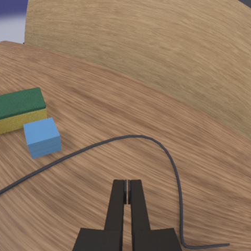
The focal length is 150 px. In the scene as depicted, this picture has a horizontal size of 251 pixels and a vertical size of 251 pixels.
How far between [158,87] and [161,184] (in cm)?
49.3

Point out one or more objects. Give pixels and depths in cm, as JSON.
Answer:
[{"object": "block", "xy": [42, 137], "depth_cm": 15.4}, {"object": "sponge", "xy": [14, 110], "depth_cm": 16.5}]

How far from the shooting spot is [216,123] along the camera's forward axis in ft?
1.236

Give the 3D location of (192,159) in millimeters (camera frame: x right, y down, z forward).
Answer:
(120, 60, 235)

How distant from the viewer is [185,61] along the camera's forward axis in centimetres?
49.5

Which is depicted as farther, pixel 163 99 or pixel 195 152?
pixel 163 99

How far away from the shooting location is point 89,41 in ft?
1.974

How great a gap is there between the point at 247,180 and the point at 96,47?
73.8 centimetres

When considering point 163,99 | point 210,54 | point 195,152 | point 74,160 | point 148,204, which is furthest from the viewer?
point 210,54

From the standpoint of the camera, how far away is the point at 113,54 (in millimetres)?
595

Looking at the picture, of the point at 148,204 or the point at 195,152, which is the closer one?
the point at 148,204

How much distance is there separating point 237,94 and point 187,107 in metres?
0.294

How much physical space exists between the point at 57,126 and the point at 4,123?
8.6cm

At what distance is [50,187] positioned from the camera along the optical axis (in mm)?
140

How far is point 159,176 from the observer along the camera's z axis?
193 mm

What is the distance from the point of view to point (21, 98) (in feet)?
0.616

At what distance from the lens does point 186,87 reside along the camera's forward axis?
1.802ft

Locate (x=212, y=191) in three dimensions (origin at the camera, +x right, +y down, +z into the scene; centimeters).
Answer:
(14.0, 10.6, 18.9)
